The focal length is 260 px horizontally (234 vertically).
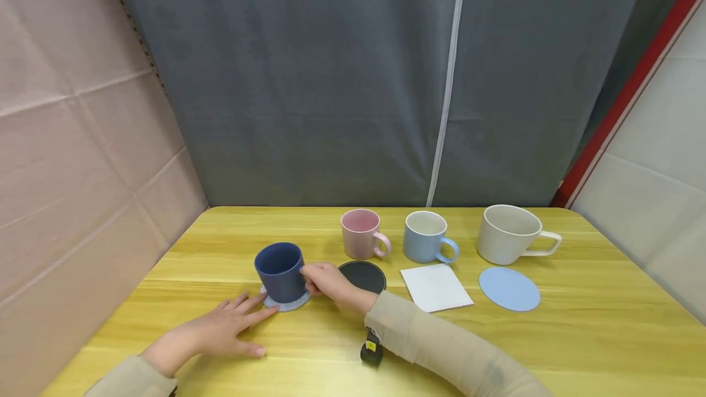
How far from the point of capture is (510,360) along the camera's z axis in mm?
298

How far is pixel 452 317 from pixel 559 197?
543mm

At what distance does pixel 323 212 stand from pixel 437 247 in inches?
12.75

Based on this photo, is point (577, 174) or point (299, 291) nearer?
point (299, 291)

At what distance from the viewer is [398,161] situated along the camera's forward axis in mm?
636

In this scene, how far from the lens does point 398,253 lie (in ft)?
1.844

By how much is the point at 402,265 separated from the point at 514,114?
0.433 m

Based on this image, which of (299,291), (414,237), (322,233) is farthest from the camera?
(322,233)

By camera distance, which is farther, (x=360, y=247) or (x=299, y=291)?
(x=360, y=247)

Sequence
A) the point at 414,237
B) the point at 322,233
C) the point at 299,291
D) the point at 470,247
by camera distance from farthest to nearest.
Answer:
the point at 322,233
the point at 470,247
the point at 414,237
the point at 299,291

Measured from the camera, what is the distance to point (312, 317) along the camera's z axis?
446mm

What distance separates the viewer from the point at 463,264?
52.5cm

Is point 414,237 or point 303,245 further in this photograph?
point 303,245

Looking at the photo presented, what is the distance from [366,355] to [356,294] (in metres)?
0.096

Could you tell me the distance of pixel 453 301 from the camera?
45.1cm

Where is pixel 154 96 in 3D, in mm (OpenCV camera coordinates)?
(-462, -262, 597)

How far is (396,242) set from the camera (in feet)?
1.961

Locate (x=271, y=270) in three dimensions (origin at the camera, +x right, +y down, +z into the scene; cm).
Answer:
(-14.0, 13.7, 43.3)

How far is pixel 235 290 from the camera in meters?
0.503

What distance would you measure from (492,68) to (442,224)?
14.17 inches

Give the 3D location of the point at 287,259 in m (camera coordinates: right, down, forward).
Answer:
(-0.115, 0.117, 0.440)

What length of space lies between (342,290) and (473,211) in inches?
18.32

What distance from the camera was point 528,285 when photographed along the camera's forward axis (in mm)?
472
